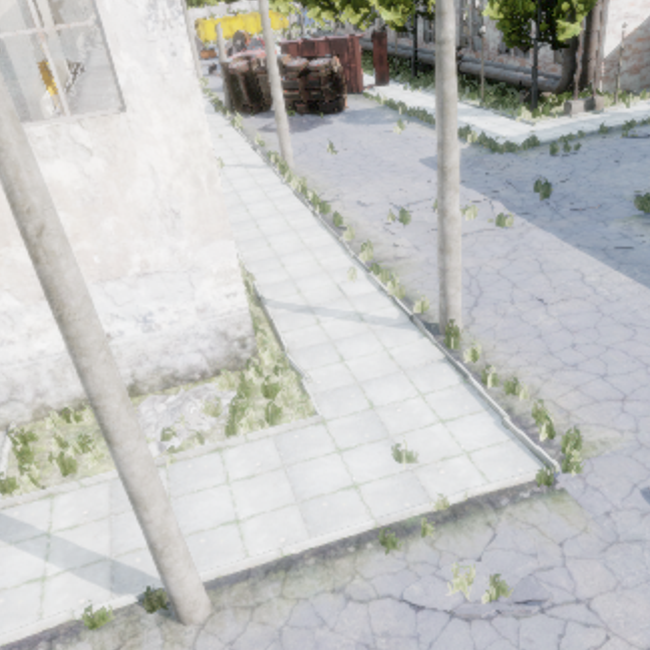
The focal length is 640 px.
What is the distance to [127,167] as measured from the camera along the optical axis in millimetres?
12100

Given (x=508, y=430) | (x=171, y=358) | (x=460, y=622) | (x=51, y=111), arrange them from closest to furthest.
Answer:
(x=460, y=622) < (x=508, y=430) < (x=171, y=358) < (x=51, y=111)

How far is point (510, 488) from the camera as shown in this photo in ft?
32.2

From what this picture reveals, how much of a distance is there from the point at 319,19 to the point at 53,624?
5749cm

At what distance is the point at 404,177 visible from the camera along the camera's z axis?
25949 mm

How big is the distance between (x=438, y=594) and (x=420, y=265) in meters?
11.3

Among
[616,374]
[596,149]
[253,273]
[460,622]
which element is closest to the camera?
[460,622]

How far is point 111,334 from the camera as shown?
520 inches

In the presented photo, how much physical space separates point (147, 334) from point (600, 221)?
44.6 ft

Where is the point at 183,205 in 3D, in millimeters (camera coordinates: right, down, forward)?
(-2603, -2111, 12606)

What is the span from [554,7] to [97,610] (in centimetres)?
3179

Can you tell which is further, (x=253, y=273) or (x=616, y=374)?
(x=253, y=273)

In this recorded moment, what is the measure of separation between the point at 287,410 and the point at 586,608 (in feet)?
22.1

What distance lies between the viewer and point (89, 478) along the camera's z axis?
37.1 ft

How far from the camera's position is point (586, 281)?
16.0m

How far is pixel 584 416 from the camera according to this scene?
11213 mm

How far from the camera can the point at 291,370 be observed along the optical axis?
14030mm

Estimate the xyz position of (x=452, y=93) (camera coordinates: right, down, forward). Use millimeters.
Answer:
(2339, -4064, 12295)

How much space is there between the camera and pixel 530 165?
25250 mm

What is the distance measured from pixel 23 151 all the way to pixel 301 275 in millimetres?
13007

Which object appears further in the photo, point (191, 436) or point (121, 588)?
point (191, 436)

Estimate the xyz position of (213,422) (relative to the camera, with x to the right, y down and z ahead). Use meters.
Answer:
(-2.17, 1.98, 12.60)

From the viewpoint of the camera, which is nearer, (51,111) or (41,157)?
(41,157)
